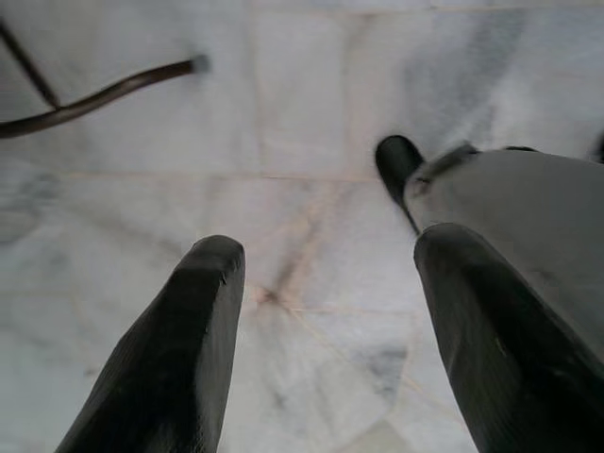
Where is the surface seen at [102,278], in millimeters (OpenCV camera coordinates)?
(-431, 112, 810)

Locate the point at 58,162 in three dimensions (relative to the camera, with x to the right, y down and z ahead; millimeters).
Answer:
(-511, -131, 790)

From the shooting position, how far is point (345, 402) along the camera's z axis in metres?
0.72

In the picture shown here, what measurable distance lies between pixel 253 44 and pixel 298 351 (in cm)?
53.9

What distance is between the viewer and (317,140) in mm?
628

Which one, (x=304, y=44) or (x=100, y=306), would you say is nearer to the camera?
(x=304, y=44)

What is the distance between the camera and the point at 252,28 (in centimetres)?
60.6

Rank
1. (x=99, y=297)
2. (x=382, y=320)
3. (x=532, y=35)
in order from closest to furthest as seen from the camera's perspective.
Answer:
(x=532, y=35) < (x=382, y=320) < (x=99, y=297)

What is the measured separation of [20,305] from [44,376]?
17.3 cm

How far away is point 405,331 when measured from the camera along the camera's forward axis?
672 millimetres

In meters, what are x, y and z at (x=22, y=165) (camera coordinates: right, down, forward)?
(-0.608, -0.130, 0.817)

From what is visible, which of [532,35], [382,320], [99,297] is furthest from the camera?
[99,297]

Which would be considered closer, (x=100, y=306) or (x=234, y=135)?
(x=234, y=135)

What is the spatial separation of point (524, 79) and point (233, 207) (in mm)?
498

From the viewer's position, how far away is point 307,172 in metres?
0.64

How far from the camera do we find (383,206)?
0.63 meters

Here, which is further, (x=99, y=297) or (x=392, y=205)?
(x=99, y=297)

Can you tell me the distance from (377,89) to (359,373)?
1.627 ft

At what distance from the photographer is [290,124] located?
2.064 feet

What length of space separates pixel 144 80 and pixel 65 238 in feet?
1.46

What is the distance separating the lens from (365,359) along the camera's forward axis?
696mm

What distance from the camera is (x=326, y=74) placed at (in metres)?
0.60

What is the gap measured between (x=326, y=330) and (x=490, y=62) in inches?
20.04
